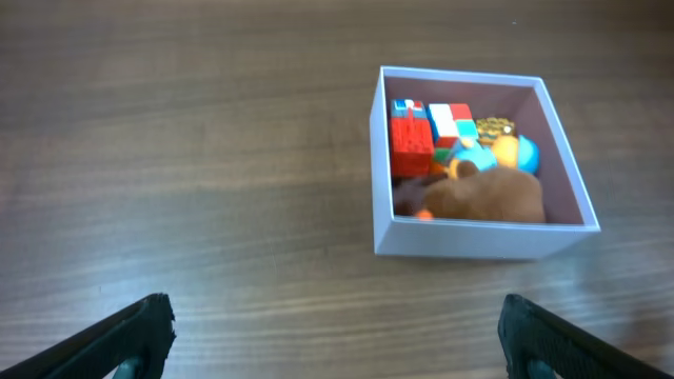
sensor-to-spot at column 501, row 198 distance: 31.5cm
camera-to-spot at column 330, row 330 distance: 33.3cm
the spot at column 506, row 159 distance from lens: 38.3cm
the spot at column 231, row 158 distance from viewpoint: 42.1cm
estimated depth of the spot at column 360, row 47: 53.7cm
